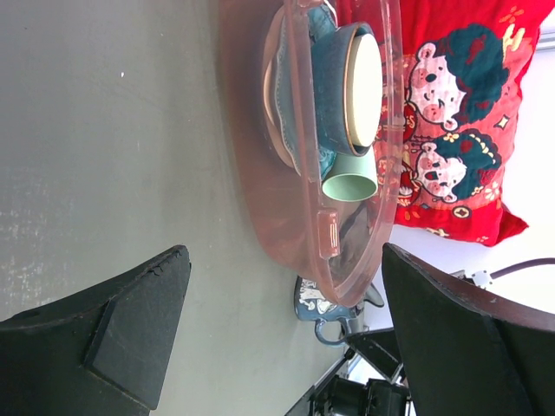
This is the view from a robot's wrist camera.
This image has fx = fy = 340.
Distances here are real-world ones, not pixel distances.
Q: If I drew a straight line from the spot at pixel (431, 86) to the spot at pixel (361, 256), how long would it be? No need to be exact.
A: 327 mm.
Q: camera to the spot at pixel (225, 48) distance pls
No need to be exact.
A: 315 mm.
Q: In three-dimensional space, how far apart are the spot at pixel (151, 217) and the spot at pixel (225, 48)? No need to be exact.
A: 175 mm.
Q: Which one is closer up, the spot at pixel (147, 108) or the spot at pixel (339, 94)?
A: The spot at pixel (147, 108).
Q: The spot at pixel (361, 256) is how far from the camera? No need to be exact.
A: 446 mm.
